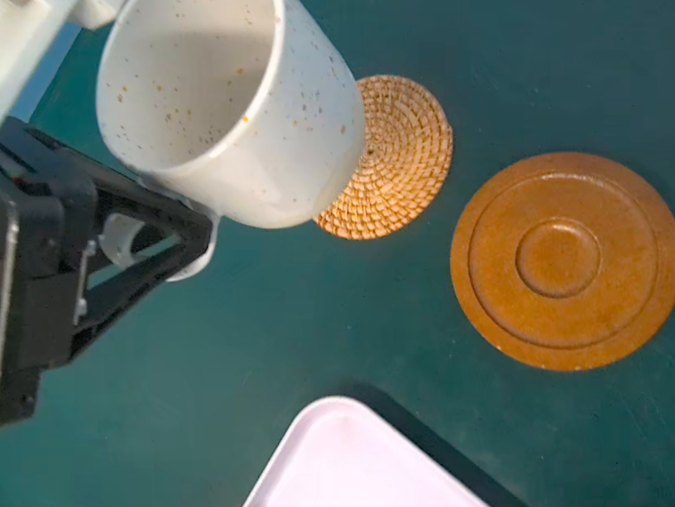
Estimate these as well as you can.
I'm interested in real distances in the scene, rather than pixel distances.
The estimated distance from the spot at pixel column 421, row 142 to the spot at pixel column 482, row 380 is 14.0 cm.
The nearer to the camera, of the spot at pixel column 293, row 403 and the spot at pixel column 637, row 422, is the spot at pixel column 637, row 422.
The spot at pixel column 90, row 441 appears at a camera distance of 39.7 cm.
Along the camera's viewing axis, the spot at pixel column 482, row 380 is 31.1 cm out.
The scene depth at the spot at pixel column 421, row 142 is 35.7 cm.
